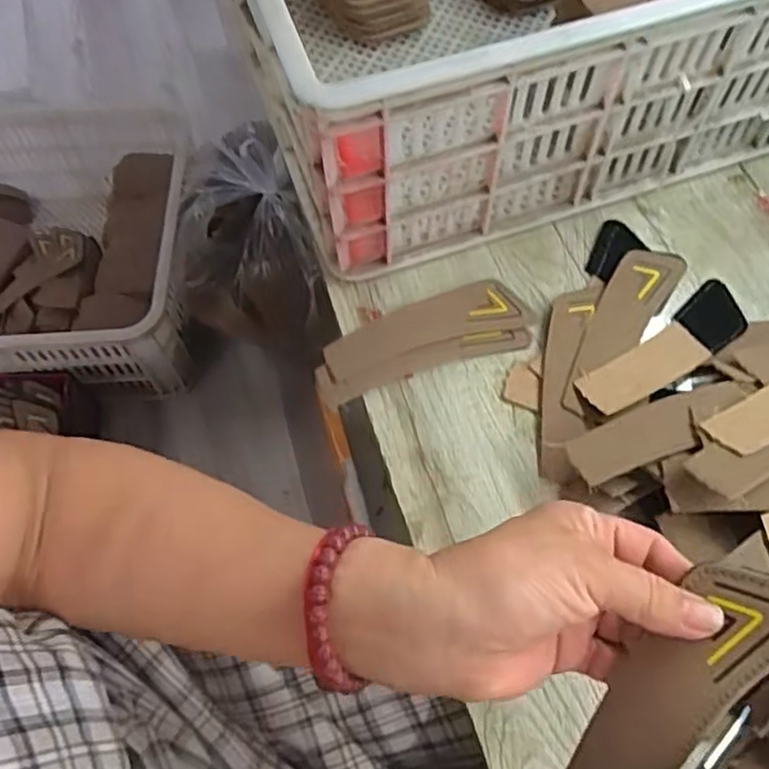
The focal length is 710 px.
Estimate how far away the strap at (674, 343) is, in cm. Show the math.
Opposite edges: (592, 407), (734, 298)
Real span ~ 12.8 cm
Apparent span = sqrt((734 - 592)**2 + (407 - 298)**2) = 179 px
Distance from the camera = focal length * real span / apparent span = 710 * 12.8 / 179 = 50.8 cm
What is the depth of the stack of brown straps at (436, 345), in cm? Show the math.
Opposite edges: (318, 382), (532, 314)
Real span ~ 16.3 cm
Apparent span = sqrt((532 - 318)**2 + (382 - 314)**2) = 225 px
Distance from the camera = focal length * real span / apparent span = 710 * 16.3 / 225 = 51.4 cm
